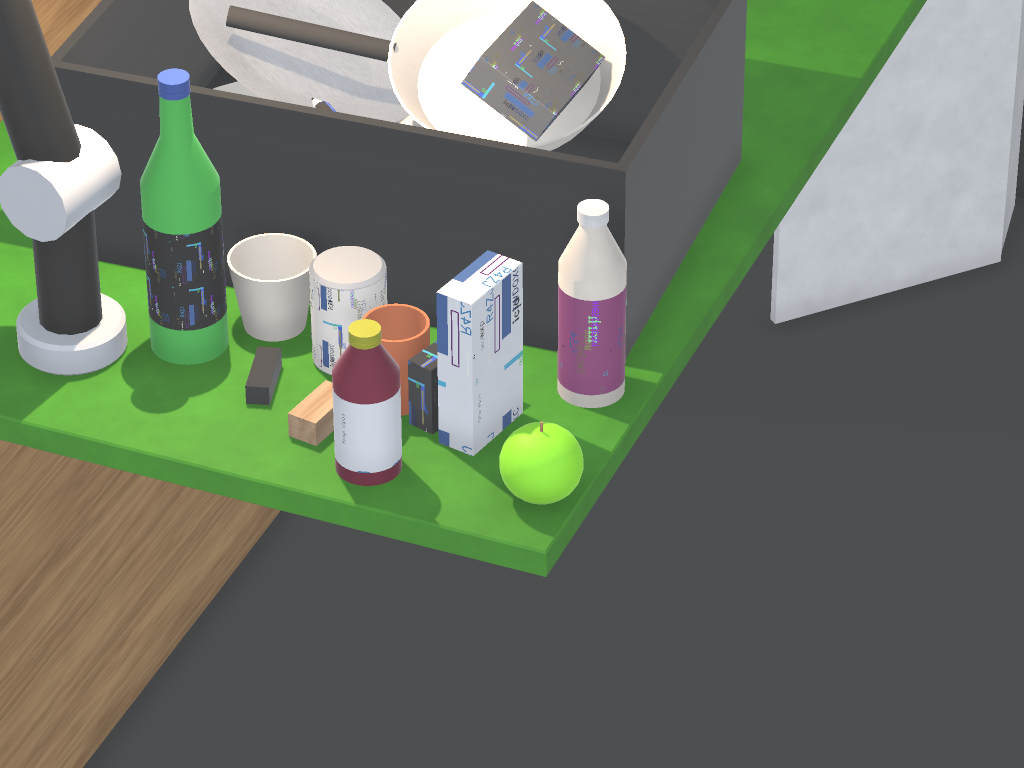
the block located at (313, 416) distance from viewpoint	11.9 ft.
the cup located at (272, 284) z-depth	12.2 ft.
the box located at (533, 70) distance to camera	12.4 ft.
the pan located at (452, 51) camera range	12.9 ft.
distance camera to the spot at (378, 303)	12.1 ft.
